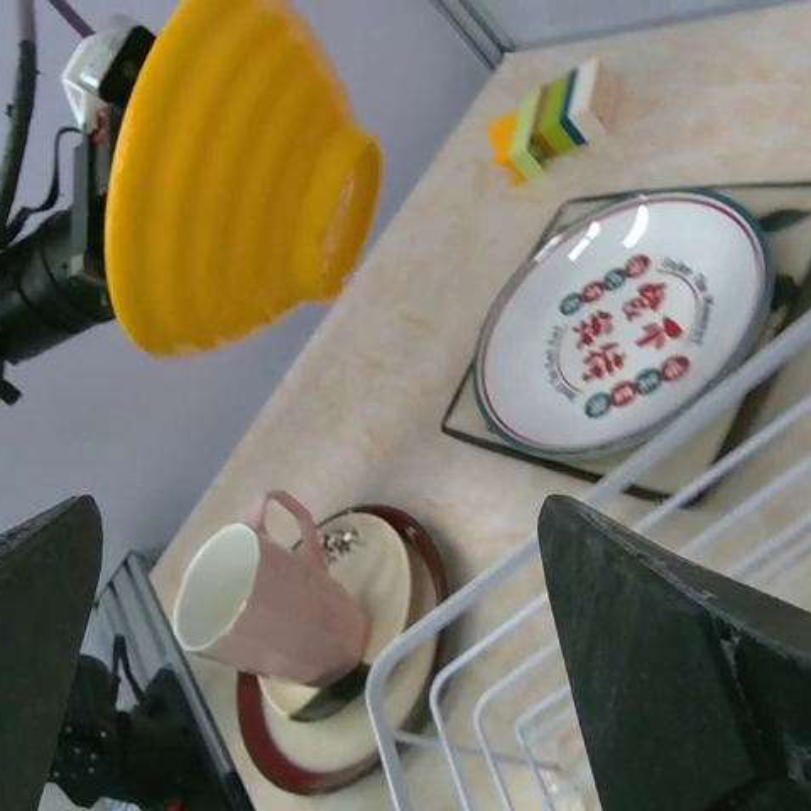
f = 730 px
If the camera pans left, will the yellow bowl seen at x=247, y=168 drift toward the middle of the frame?
yes
Bucketing x into two bins where bin 0 is the left half, which does the yellow bowl seen at x=247, y=168 fall in, column 0 or column 1?
column 0
